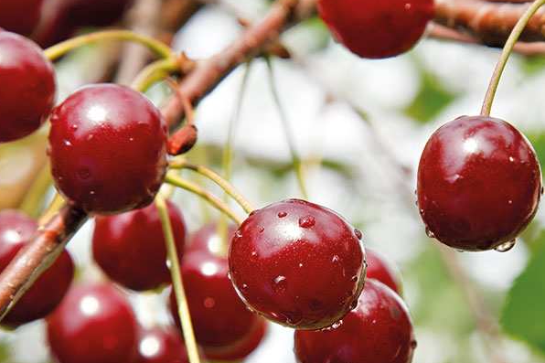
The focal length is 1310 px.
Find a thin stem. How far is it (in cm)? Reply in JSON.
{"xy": [183, 305], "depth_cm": 20.8}
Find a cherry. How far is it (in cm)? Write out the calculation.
Pixel: (298, 264)
Edge pixels: (232, 237), (360, 288)
Size in the image = √((360 − 232)² + (288 − 237)²) = 138 px
Actual size ≈ 1.9 cm
Depth = focal length × actual size / size in the image = 1310 × 1.9 / 138 = 18.0 cm
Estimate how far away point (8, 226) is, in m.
0.232
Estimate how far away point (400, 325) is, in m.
0.206
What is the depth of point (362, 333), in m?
0.203
